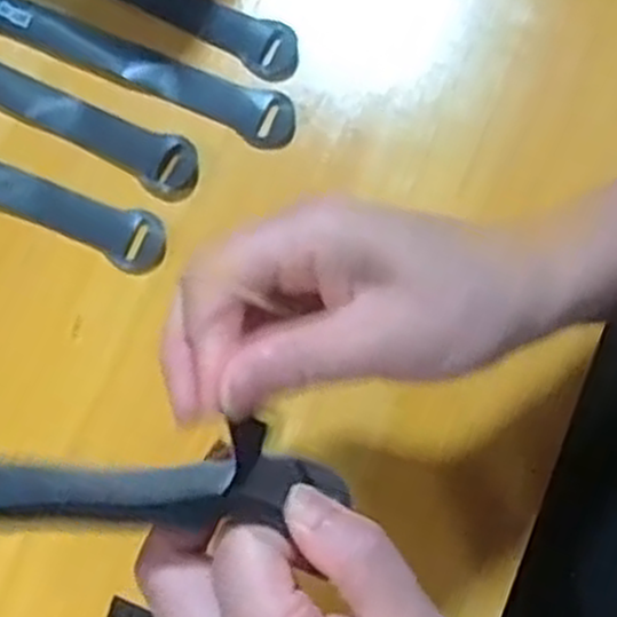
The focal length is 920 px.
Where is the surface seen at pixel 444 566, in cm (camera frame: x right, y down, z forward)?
(5.8, 10.9, 39.3)

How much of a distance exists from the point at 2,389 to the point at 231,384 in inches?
7.07

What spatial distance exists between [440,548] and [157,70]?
25.4cm

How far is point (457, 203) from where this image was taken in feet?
1.428

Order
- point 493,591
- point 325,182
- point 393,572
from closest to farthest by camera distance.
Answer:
point 393,572, point 493,591, point 325,182

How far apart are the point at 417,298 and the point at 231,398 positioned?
60mm

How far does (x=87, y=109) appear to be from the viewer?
1.426 ft

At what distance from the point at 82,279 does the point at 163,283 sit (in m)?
0.035

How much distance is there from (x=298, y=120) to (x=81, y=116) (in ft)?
0.330

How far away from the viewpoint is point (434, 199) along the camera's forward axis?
43.0 centimetres

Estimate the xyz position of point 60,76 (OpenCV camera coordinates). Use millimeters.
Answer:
(-117, -110, 441)

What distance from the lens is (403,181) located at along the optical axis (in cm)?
42.8

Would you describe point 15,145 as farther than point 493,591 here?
Yes

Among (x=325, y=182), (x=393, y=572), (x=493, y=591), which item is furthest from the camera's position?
(x=325, y=182)

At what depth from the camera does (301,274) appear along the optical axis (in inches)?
10.66

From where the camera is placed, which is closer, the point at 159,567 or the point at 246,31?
the point at 159,567

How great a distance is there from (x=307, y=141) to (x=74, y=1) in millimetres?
133

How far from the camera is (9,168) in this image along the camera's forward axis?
0.433 metres

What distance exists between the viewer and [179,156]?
1.402ft

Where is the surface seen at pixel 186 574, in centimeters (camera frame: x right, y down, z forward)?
(-3.4, 7.4, 26.5)

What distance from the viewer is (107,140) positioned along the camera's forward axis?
43.1 cm

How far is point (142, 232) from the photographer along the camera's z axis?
16.66 inches

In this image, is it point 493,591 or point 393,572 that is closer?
point 393,572
